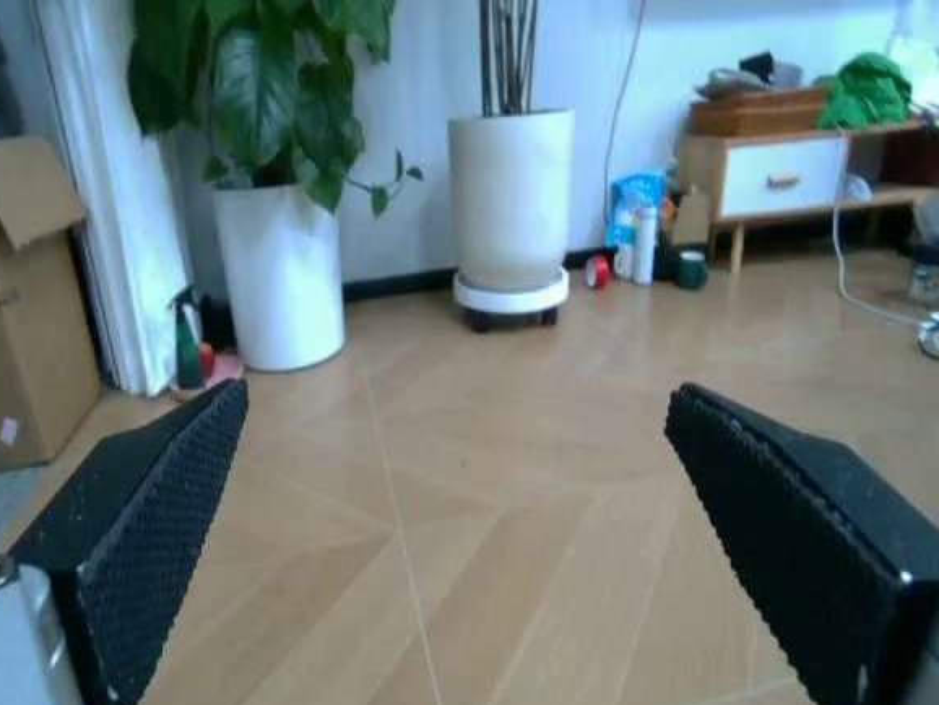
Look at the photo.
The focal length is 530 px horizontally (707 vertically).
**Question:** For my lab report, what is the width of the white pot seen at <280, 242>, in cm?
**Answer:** 33.2 centimetres.

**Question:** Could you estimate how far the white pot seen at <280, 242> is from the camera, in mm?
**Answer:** 1488 millimetres.

